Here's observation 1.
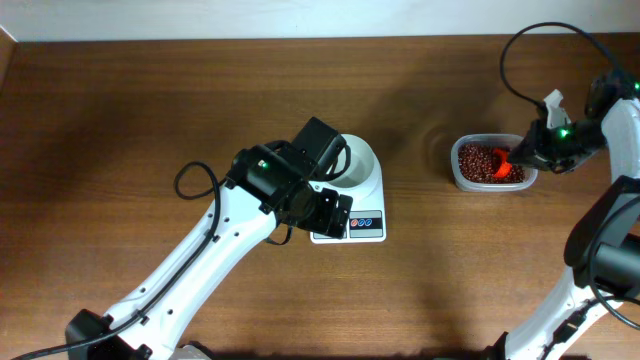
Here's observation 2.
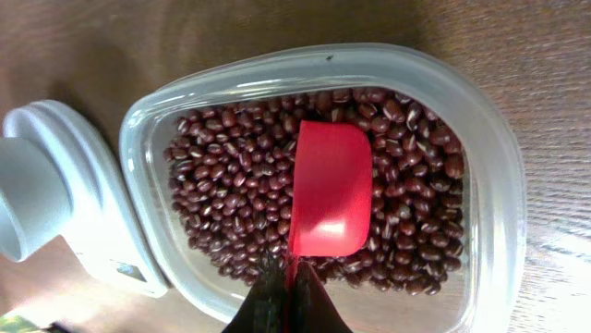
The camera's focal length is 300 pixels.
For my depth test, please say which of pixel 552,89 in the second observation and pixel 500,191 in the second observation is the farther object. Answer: pixel 552,89 in the second observation
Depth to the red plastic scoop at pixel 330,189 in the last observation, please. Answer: 107mm
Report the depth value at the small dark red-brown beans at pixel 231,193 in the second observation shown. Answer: 145mm
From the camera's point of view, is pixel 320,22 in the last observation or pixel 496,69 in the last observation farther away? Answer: pixel 320,22 in the last observation
